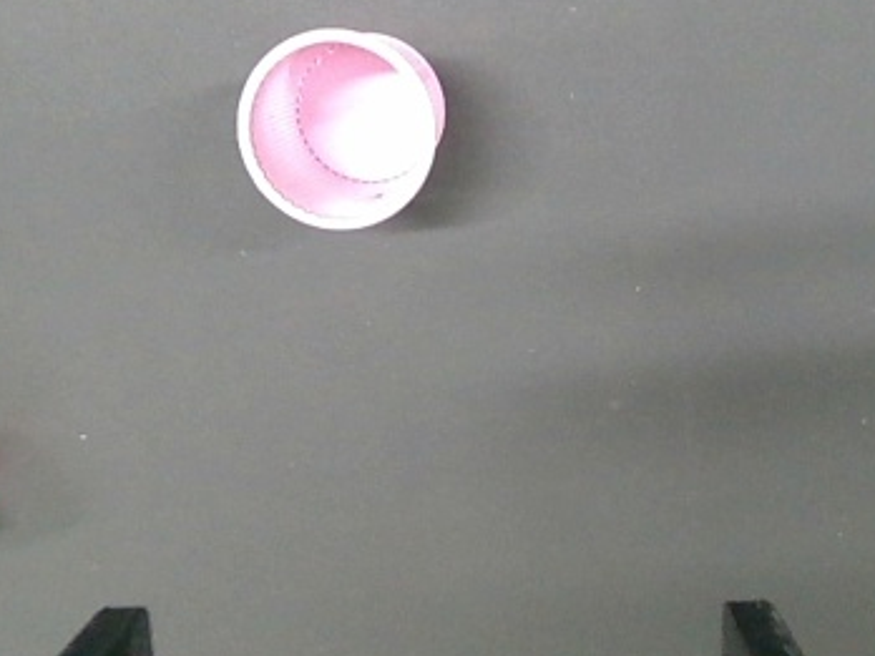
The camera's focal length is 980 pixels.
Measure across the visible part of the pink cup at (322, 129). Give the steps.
True size: about 9.4 cm
Edges: (237, 129), (443, 129)
Apparent size = 443 - 237 = 206 px
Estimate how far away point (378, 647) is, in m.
0.631
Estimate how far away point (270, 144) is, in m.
0.472
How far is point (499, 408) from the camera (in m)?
0.582
